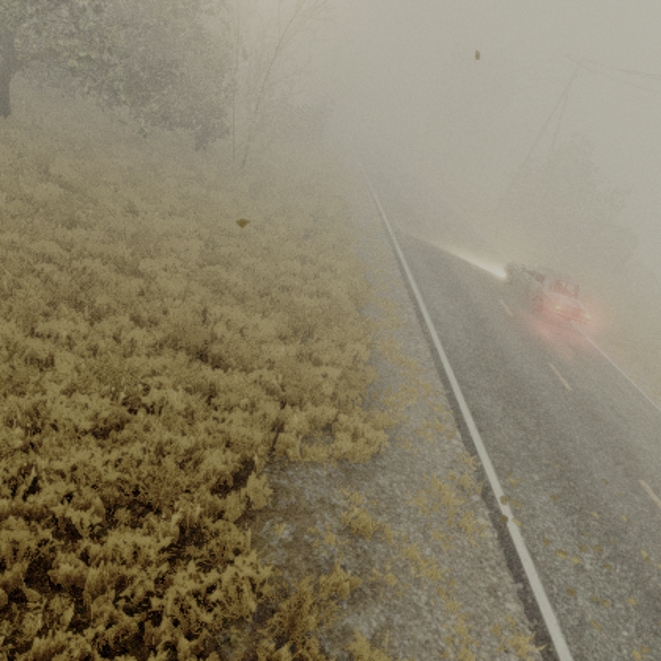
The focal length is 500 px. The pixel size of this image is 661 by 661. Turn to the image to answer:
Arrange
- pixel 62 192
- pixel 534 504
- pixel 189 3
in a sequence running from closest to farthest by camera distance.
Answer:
pixel 534 504
pixel 62 192
pixel 189 3

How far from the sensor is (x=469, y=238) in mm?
28894

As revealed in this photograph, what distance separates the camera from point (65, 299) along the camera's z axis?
29.2 feet

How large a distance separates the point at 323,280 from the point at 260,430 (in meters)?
7.77

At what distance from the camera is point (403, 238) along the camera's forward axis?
905 inches

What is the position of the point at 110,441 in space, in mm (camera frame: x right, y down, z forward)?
(-2774, 1423, 6261)

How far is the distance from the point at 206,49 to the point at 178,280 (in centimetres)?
1536

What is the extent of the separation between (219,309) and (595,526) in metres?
8.00

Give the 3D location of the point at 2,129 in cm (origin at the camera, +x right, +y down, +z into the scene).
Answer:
(-998, -598, 1628)

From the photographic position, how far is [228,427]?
23.5 ft

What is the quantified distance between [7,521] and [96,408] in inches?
73.7

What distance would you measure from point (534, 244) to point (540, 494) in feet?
105

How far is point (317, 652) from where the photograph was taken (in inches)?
176

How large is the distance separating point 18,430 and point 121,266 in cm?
545

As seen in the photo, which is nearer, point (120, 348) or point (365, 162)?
point (120, 348)

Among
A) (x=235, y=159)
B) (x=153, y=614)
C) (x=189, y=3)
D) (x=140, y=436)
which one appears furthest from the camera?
(x=235, y=159)

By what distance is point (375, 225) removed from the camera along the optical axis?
939 inches

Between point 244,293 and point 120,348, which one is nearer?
point 120,348

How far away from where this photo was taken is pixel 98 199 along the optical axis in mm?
13457

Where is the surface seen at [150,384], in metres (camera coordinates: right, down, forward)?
(-2.68, 0.84, 7.47)

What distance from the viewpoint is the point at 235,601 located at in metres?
4.79

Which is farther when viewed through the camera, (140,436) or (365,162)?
(365,162)
